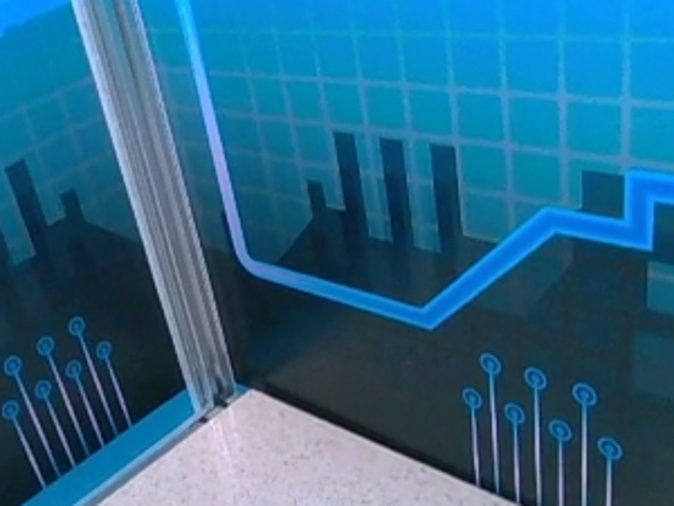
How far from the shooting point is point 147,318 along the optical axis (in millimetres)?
879

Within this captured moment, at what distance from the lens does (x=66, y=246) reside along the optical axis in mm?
788

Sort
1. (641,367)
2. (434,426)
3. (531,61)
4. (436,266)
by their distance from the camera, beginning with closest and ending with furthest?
(531,61) → (641,367) → (436,266) → (434,426)

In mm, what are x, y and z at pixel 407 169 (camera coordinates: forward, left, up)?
(647, -48, 59)

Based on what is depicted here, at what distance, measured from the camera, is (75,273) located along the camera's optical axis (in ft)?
2.633

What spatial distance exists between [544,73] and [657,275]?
138 millimetres

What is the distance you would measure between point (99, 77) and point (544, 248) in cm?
41.6

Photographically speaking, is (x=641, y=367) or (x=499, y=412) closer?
(x=641, y=367)

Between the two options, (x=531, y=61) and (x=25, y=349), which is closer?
(x=531, y=61)

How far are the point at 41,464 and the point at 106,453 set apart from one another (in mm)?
69

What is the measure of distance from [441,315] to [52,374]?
371 mm

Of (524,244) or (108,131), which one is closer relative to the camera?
(524,244)

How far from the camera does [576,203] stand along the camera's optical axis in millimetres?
571

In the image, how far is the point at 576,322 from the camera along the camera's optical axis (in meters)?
0.611

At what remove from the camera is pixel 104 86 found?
2.549ft

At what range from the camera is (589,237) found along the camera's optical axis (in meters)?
0.576

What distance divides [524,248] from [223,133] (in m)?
0.288

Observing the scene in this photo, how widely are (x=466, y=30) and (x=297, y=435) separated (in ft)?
1.378

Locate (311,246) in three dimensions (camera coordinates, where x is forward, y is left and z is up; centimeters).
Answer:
(75.4, 2.3, 0.5)

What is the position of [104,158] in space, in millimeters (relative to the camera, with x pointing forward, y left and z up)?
(803, 216, 88)

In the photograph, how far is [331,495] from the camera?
750 mm

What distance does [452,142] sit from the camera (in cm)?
61.2

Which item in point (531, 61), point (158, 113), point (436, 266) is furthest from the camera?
point (158, 113)
